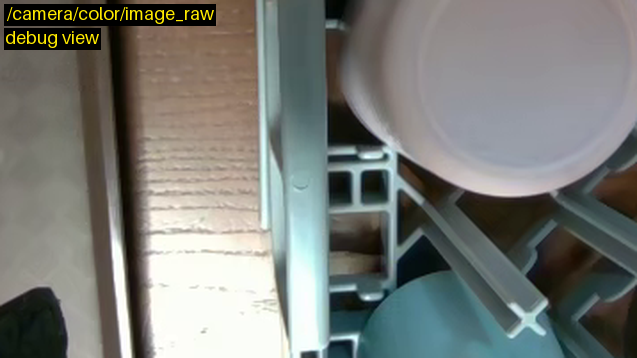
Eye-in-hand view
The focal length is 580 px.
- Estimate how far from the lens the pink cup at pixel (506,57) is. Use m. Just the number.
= 0.114
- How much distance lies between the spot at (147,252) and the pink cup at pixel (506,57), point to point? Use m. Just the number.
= 0.163
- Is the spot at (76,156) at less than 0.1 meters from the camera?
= no
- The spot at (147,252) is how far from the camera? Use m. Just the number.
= 0.228
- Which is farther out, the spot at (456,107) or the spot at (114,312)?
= spot at (114,312)
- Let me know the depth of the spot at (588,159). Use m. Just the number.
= 0.119
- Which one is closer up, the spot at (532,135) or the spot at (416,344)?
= spot at (532,135)
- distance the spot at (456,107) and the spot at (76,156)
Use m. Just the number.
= 0.151
